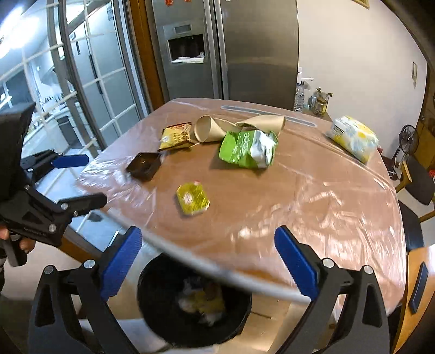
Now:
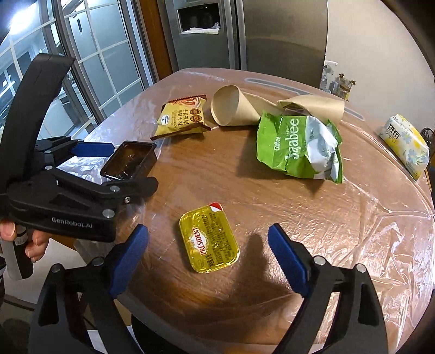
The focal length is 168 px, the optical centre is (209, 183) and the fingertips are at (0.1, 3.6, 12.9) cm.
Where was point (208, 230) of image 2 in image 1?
[193, 193]
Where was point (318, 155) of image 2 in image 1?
[257, 152]
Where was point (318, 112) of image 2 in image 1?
[263, 126]
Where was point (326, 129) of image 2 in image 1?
[266, 136]
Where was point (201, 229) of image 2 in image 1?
[189, 193]
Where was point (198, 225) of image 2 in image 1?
[187, 191]
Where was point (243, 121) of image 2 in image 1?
[214, 138]
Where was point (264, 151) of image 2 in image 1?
[225, 154]
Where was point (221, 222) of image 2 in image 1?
[200, 189]
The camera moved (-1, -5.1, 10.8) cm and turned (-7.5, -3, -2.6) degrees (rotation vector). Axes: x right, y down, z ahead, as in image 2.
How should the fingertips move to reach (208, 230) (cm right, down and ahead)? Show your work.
Match in image 1: (193, 193)
Lens distortion: small
Without the rotation = (193, 193) rotated by (7.5, 3, 2.6) degrees = (202, 170)
Disparity in y = 170 - 230 = -60 px
Pixels from centre = 170 - 183 = -13 px
Depth = (focal length × move down - pixels from centre × move ahead) / disparity = (168 × (-5.1) - (-13) × 10.8) / (-60) = (-856.8 - (-140.4)) / (-60) = -716.4 / (-60) = 11.9 cm
Right of the camera = (x - centre x) × depth / focal length = (208 - 209) × 11.9 / 168 = -0.1 cm
Down from the camera = (y - centre y) × depth / focal length = (230 - 183) × 11.9 / 168 = 3.3 cm
From the fingertips = (right, down, depth) - fingertips = (-0.1, 3.3, 11.9) - (0.1, 3.6, 12.9) = (-0.2, -0.3, -1.0) cm
Is that point where the fingertips would close? yes
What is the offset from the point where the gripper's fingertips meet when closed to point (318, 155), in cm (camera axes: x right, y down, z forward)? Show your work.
Match in image 1: (257, 152)
Lens distortion: too large to triangulate
Estimated depth ≈ 12.6 cm
Right of the camera ≈ 9.8 cm
Down from the camera ≈ -2.5 cm
From the fingertips = (right, down, depth) - fingertips = (9.8, -2.5, 12.6) - (0.1, 3.6, 12.9) = (9.7, -6.1, -0.3) cm
Is that point where the fingertips would close? no
